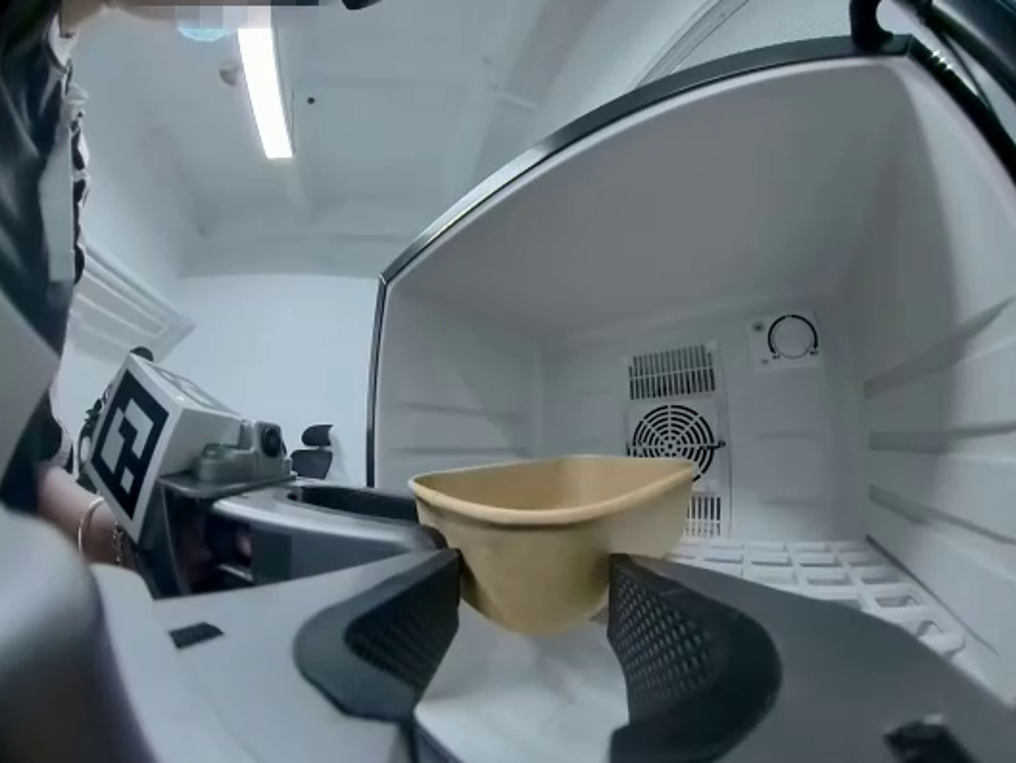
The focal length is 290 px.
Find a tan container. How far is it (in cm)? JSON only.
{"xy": [534, 531], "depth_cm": 8.5}
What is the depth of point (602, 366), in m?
0.333
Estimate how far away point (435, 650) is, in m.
0.073
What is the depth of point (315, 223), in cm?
198.2
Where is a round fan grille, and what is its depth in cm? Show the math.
Position in the image: (667, 431)
Opposite edges: (638, 424), (715, 448)
Apparent span = √((715 − 638)² + (448 − 424)²) = 81 px
Physical span ≈ 8.0 cm
Depth = focal length × physical span / apparent span = 290 × 8.0 / 81 = 28.6 cm
